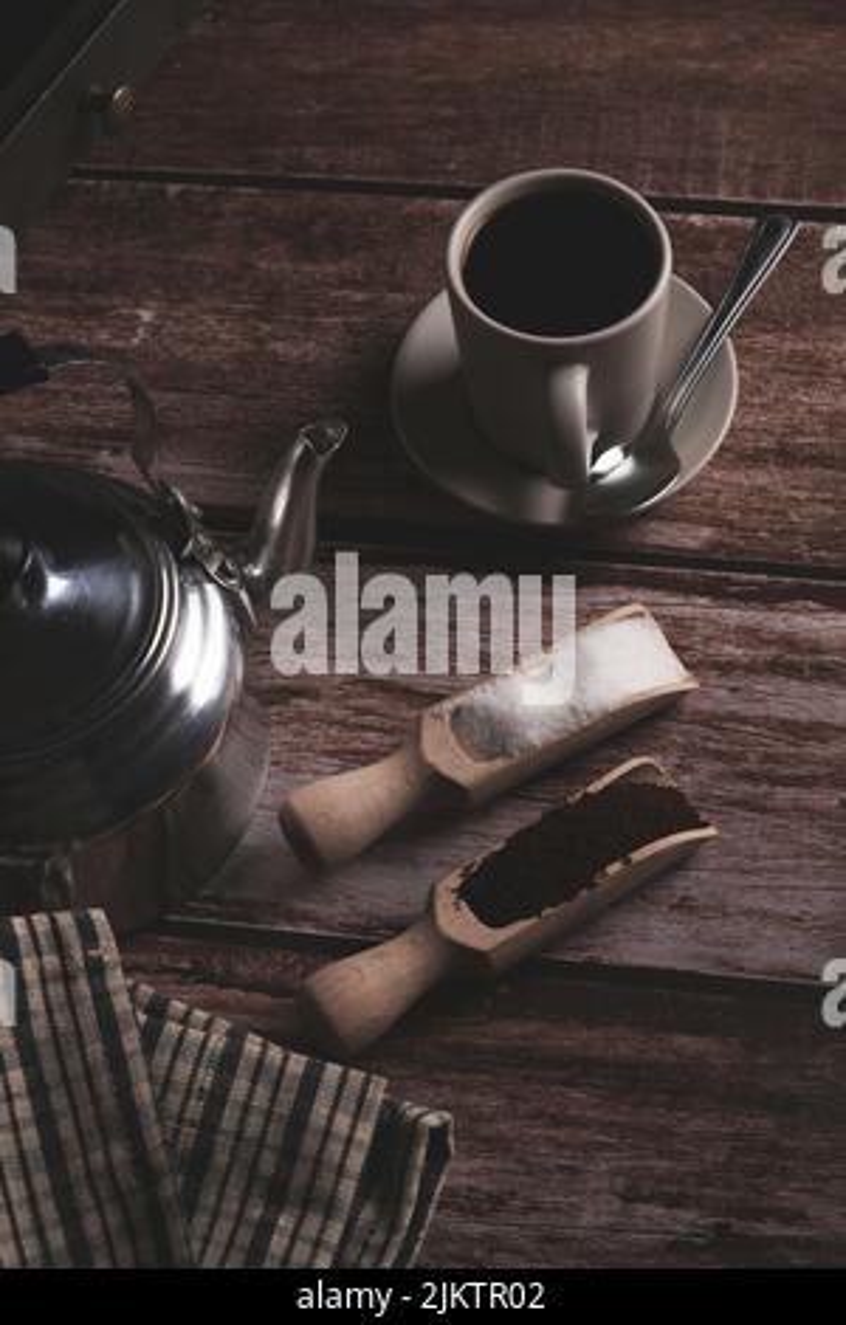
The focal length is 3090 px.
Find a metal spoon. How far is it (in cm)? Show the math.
Pixel: (700, 359)
Edge pixels: (599, 480), (785, 218)
Apparent size = √((785 − 599)² + (480 − 218)²) = 321 px
True size ≈ 12.2 cm
Distance = focal length × true size / apparent size = 3090 × 12.2 / 321 = 117.4 cm
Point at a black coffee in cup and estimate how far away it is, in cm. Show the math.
Pixel: (562, 263)
Edge pixels: (463, 274), (661, 249)
Apparent size = √((661 − 463)² + (274 − 249)²) = 200 px
True size ≈ 7.3 cm
Distance = focal length × true size / apparent size = 3090 × 7.3 / 200 = 112.8 cm
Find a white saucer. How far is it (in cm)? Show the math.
Pixel: (523, 486)
Edge pixels: (396, 427), (726, 432)
Apparent size = √((726 − 396)² + (432 − 427)²) = 330 px
True size ≈ 12.5 cm
Distance = focal length × true size / apparent size = 3090 × 12.5 / 330 = 117.0 cm
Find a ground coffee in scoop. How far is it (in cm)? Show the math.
Pixel: (576, 847)
Edge pixels: (469, 906), (678, 790)
Apparent size = √((678 − 469)² + (906 − 790)²) = 239 px
True size ≈ 8.4 cm
Distance = focal length × true size / apparent size = 3090 × 8.4 / 239 = 108.6 cm
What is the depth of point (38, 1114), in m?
1.04
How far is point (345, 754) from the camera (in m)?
1.14
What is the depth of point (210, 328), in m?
1.22
